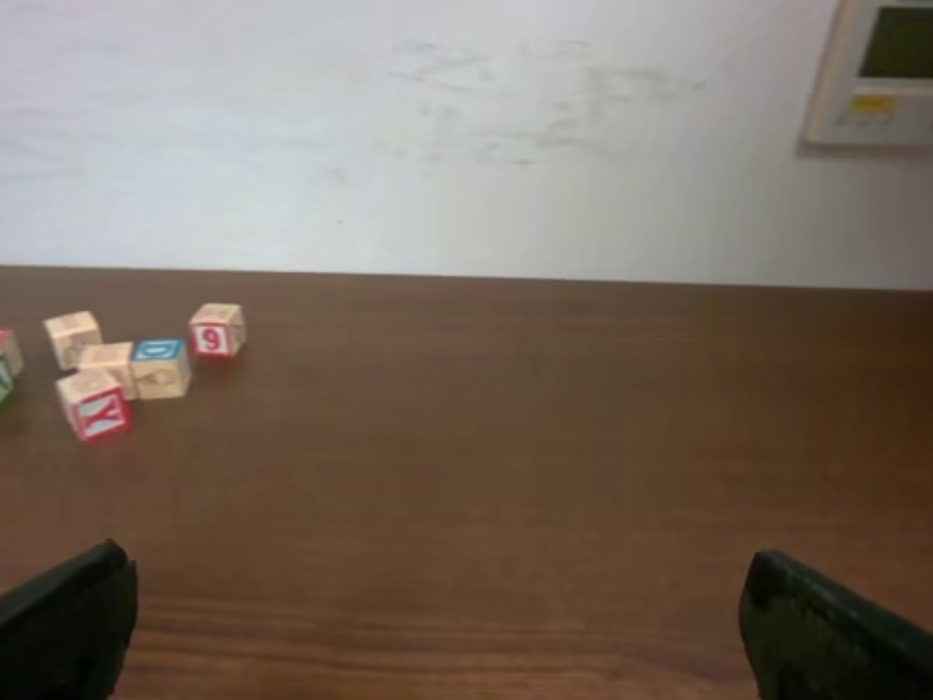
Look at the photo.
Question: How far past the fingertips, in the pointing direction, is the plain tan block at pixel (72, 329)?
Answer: 34.0 cm

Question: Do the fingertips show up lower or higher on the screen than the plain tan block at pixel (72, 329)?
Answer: lower

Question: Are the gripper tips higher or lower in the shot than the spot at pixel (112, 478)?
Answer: lower

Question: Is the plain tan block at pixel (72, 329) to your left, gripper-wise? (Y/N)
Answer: Y

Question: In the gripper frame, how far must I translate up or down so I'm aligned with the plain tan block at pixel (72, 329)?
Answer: down by 10.3 cm

